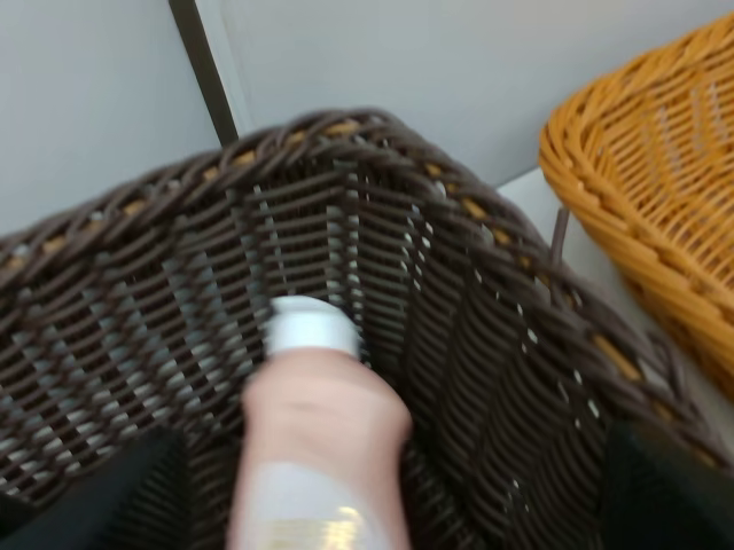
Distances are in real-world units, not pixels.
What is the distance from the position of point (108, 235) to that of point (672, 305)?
0.165 meters

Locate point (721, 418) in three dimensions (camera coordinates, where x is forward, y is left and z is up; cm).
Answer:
(25.8, -13.0, -5.4)

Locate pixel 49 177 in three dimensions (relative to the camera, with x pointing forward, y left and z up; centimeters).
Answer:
(27.1, 12.2, 3.7)

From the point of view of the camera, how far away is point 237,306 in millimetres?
249

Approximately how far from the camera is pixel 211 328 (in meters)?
0.249

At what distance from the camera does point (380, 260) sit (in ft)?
0.790

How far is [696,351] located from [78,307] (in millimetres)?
207

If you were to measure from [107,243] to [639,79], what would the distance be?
0.196 meters

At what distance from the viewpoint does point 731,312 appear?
197 millimetres

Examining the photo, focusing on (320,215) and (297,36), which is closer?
(320,215)

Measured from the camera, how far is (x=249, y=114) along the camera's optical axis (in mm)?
275

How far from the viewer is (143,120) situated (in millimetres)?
271

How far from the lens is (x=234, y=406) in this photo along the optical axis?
269mm

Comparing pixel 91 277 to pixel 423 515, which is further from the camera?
pixel 423 515

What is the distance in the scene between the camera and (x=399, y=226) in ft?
0.733

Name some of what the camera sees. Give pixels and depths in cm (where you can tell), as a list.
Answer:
- tan basket (654,185): 28.9 cm
- pink squeeze bottle (327,425): 22.1 cm
- white cap (312,327)

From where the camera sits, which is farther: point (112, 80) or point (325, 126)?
point (112, 80)

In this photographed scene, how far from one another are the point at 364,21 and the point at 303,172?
7.6cm
